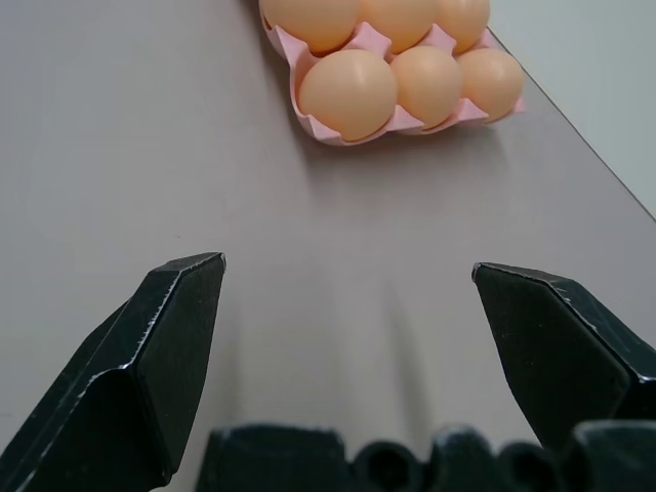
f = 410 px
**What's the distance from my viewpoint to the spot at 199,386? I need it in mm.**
82 mm from the camera.

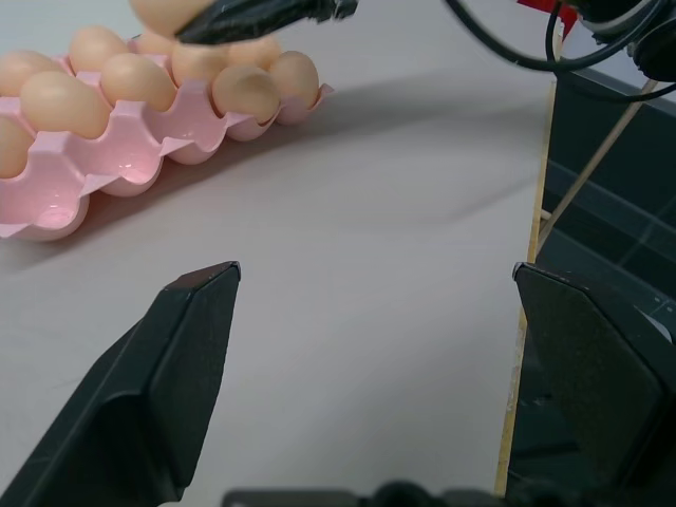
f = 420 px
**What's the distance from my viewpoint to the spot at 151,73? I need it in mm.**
257 mm from the camera.

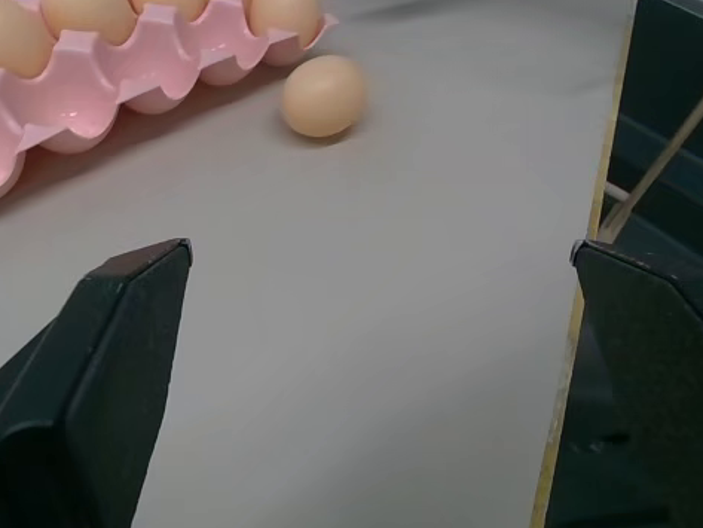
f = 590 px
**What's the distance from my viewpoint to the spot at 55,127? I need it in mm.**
226 mm from the camera.

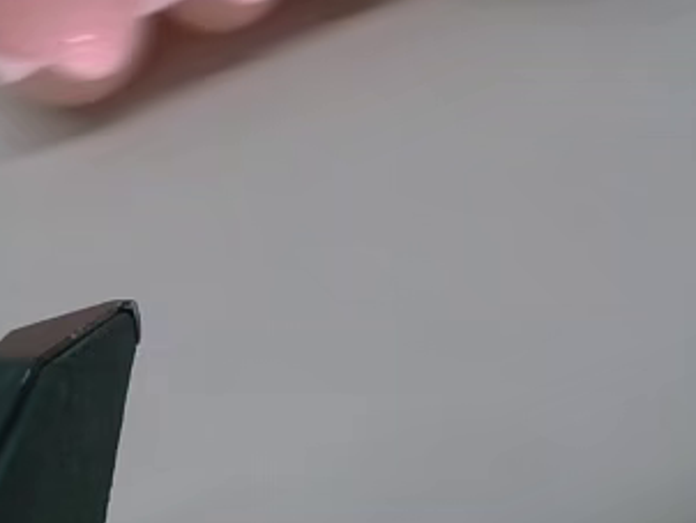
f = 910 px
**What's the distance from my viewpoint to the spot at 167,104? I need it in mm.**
246 mm from the camera.

